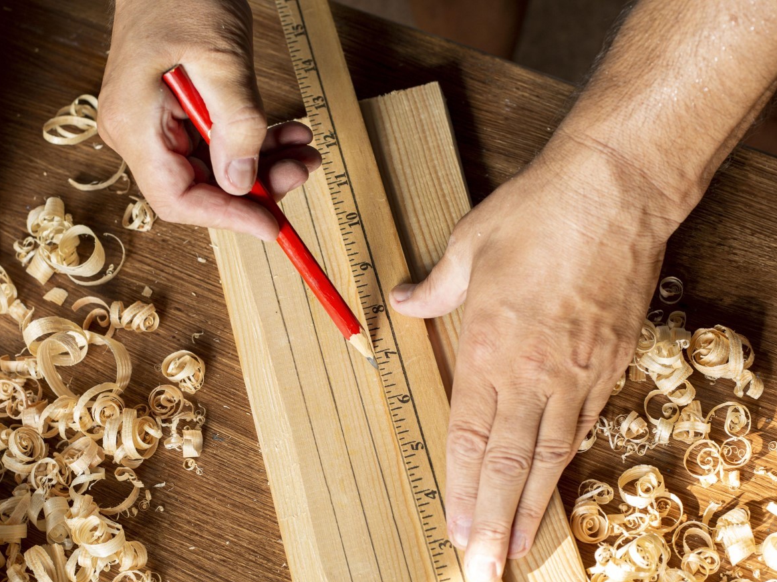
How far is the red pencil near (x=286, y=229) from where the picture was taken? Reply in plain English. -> The depth is 20.1 in.
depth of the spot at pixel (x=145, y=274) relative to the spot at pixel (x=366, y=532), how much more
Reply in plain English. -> It's 3.0 in farther away.
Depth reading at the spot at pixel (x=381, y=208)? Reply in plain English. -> Maybe 21.7 in.
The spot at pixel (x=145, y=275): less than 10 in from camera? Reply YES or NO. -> NO.
